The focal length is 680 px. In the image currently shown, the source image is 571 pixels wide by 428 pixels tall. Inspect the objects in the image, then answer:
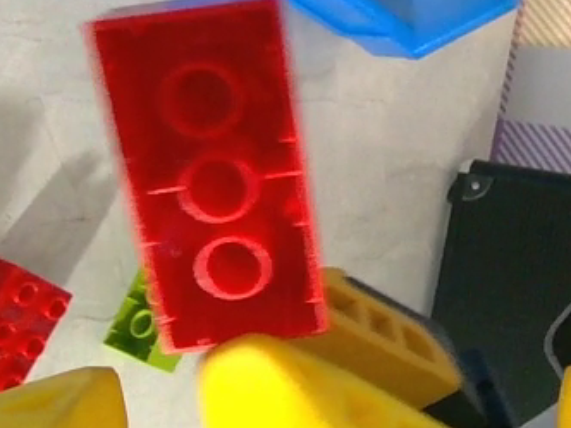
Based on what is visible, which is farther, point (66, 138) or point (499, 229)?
point (499, 229)

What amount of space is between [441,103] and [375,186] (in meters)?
0.119

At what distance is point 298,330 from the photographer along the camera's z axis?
131 mm

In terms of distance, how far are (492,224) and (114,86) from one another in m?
0.510

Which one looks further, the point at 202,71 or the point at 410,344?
the point at 410,344

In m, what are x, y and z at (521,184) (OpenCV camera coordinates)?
(0.202, -0.025, 0.563)

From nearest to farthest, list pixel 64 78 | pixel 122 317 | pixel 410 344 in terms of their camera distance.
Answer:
pixel 410 344
pixel 64 78
pixel 122 317

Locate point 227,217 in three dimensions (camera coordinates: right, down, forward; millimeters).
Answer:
(-10, 0, 118)

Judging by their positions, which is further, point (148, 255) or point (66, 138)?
point (66, 138)

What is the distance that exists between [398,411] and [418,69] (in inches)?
16.88

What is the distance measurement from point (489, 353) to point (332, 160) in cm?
23.8

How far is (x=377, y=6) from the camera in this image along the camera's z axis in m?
0.362

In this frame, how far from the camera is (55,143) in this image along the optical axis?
28.7 cm

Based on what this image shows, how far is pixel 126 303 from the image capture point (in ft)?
1.096

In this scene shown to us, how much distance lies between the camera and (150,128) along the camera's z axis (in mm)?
113

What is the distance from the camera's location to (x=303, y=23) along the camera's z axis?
0.401m

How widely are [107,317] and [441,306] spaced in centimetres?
35.3

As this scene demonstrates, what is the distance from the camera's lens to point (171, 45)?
0.109 m

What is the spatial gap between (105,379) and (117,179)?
234 millimetres

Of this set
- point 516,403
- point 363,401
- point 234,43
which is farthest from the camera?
point 516,403

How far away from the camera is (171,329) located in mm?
129

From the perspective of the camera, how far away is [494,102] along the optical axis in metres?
0.673

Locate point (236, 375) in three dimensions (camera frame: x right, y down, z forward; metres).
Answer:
(-0.009, 0.030, 0.130)
